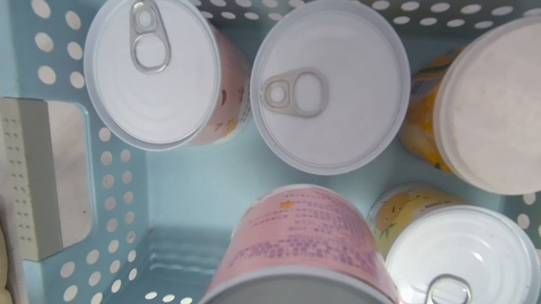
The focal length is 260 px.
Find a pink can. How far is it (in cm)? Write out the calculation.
Position in the image: (166, 73)
Opposite edges: (111, 130), (212, 26)
Span in pixels = √((212 − 111)² + (130 − 26)²) = 145 px
Real span ≈ 7.6 cm
Depth = focal length × real span ÷ span in pixels = 260 × 7.6 ÷ 145 = 13.6 cm
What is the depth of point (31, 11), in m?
0.123
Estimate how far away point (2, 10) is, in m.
0.115
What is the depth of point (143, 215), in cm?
20.9
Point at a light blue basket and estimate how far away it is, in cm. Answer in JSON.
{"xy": [177, 209], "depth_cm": 21.3}
